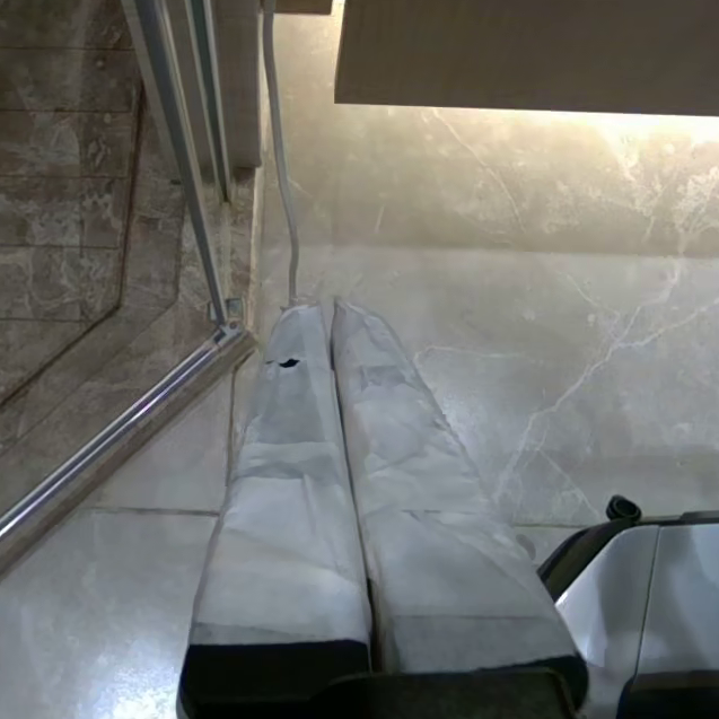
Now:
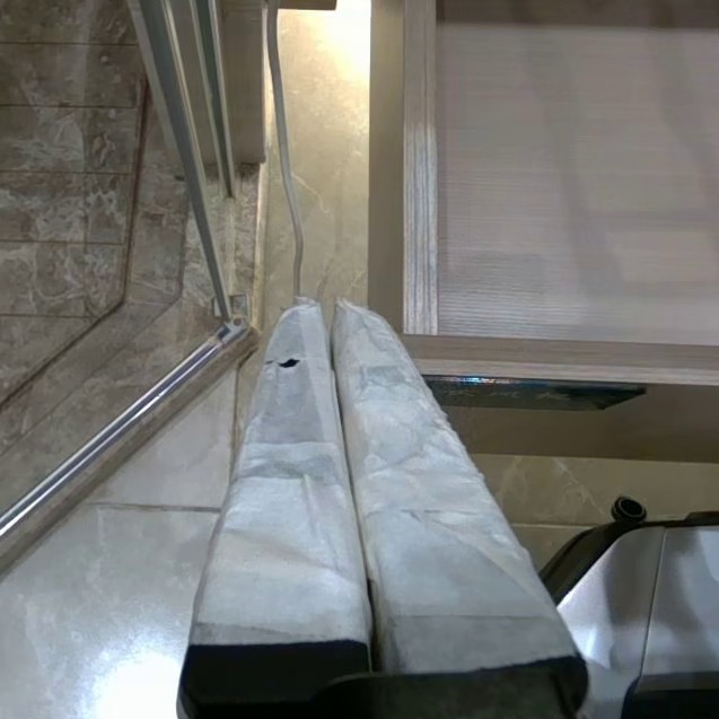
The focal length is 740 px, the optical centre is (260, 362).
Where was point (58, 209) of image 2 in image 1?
[54, 213]
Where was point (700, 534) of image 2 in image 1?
[693, 533]
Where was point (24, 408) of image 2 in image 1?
[20, 412]
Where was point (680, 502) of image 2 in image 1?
[674, 502]
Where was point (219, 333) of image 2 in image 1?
[215, 337]
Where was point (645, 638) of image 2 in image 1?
[640, 637]
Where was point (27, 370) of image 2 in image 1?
[23, 374]
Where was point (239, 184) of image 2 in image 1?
[235, 188]
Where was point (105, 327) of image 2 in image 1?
[101, 331]
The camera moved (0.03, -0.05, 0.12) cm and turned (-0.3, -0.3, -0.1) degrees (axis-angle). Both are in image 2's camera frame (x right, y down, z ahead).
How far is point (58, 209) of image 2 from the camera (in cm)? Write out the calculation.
Match in image 1: (54, 213)
Lens distortion: small
Corrected for the turn = (54, 213) rotated by (0.3, 0.3, 0.1) degrees = (58, 209)
Parallax in x = 58 - 58 = 0 px, too small to triangulate
Depth ≈ 77.4 cm
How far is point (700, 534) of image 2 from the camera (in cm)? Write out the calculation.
Match in image 1: (693, 533)
Lens distortion: small
Corrected for the turn = (693, 533) rotated by (0.3, 0.3, 0.1) degrees = (697, 530)
Parallax in y = 530 - 534 = -4 px, too small to triangulate
Depth ≈ 45.6 cm
